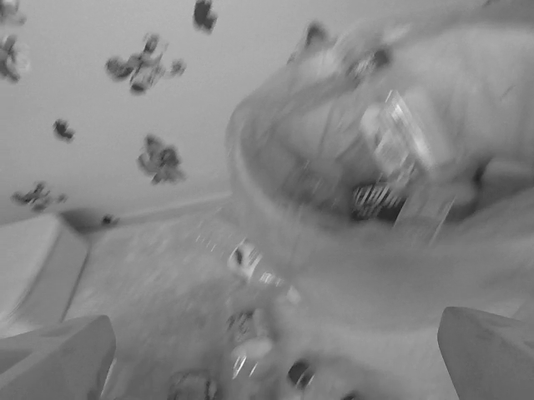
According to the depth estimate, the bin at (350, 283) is 7.0 in from the camera.
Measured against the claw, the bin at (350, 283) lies right.
